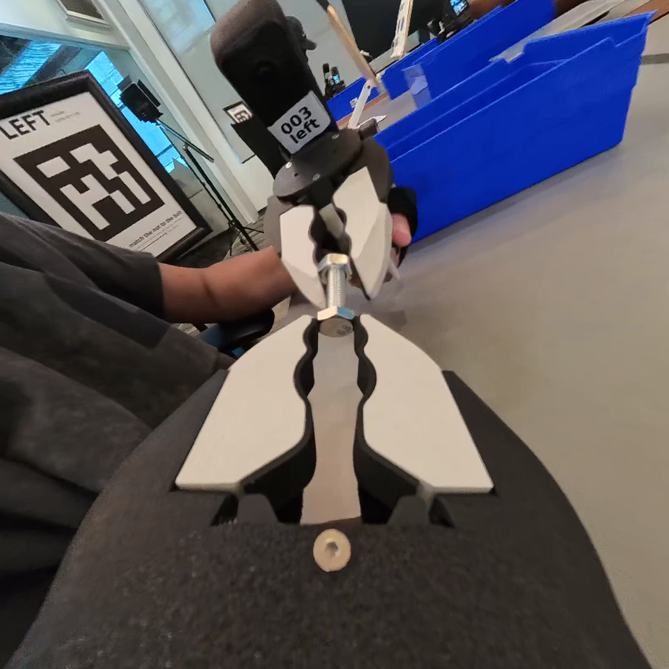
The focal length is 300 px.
> How much distance lies between point (44, 196) and point (78, 389), point to point? Give it in inches. Round it. Tell me briefly.
Roughly 18 inches in a straight line.
> How far is point (320, 242) from me, looking through this camera? Give it in inches. Round it. Tell me briefly.
Point (320, 242) sits about 8 inches away.
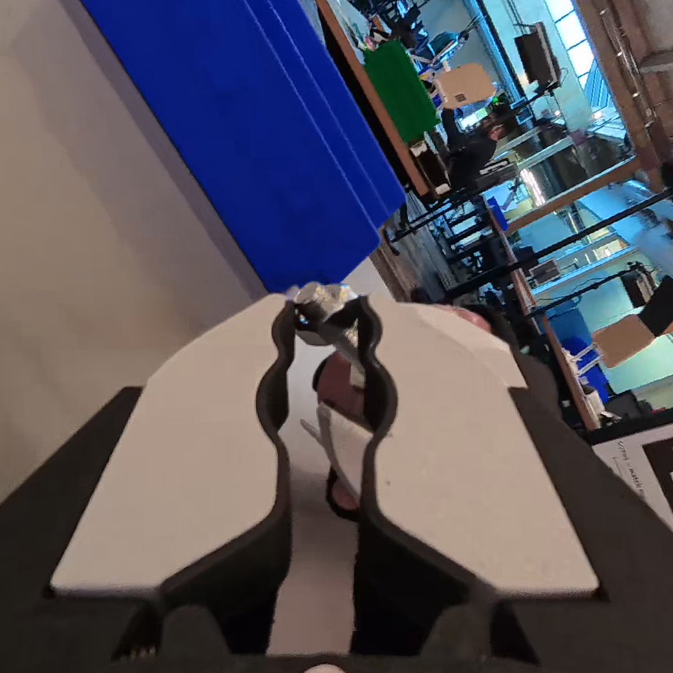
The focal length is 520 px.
> How much distance lies between point (304, 575) and point (6, 538), point to point? Give it in inches. Round it. Tell me briefly.
Roughly 10 inches in a straight line.
> How far is point (6, 538) from me, looking through this camera? Give it in inches. Round it. Tell me briefly.
Point (6, 538) sits about 3 inches away.
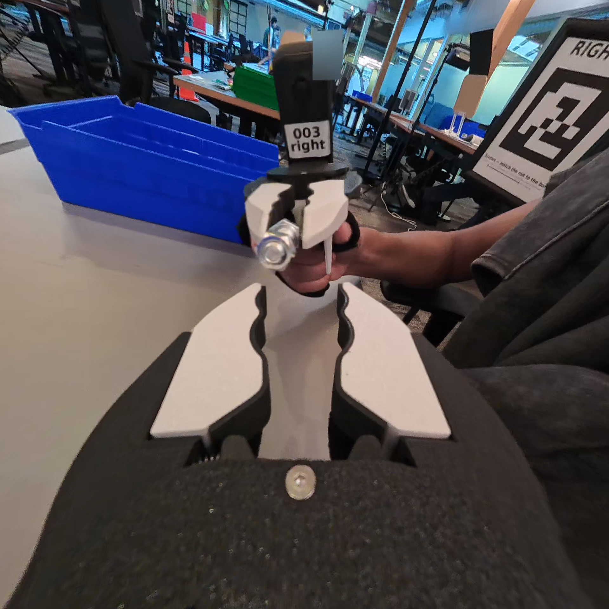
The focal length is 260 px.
> How much distance lies between point (565, 235) and point (101, 206), point to point? Give it in inches. Round it. Tell me briefly.
Roughly 23 inches in a straight line.
> How far is point (565, 235) from me, looking through this camera? Give it in inches. Round it. Tell me briefly.
Point (565, 235) sits about 11 inches away.
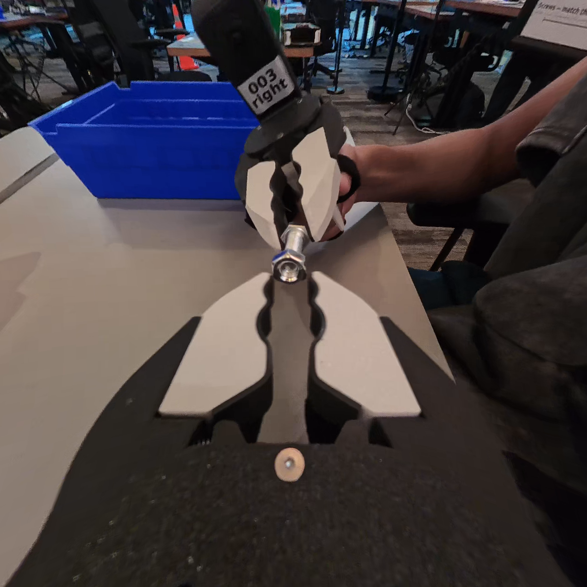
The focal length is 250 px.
> How much distance lies between point (391, 6) and point (119, 28), point to point? Give it in inches. Round it. Tell me briefly.
Roughly 142 inches in a straight line.
> How far is point (391, 6) from me, looking through this camera? Give it in inches. Round it. Tell me briefly.
Point (391, 6) sits about 127 inches away.
